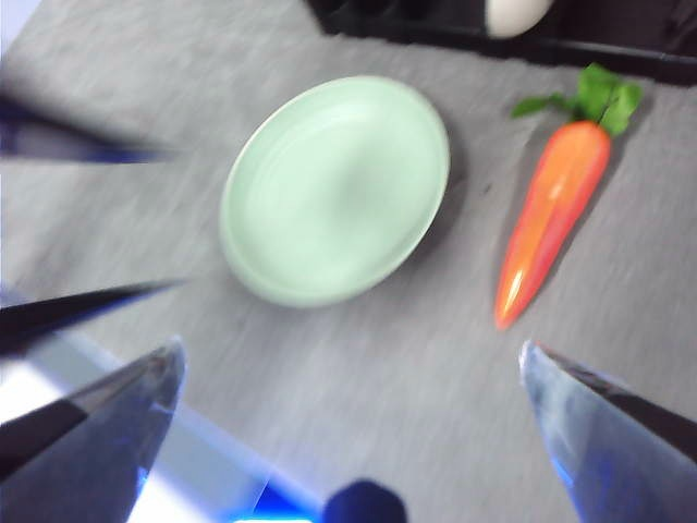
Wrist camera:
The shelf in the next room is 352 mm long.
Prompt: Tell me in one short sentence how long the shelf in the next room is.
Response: The shelf in the next room is 352 mm long.

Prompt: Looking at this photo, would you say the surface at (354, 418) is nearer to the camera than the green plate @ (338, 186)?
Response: yes

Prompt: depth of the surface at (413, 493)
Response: ~0.320 m

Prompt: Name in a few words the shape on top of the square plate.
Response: The plate is round and looks empty

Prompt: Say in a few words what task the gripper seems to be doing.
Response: Possibly putting a carrot on a plate

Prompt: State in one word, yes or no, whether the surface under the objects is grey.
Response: Yes

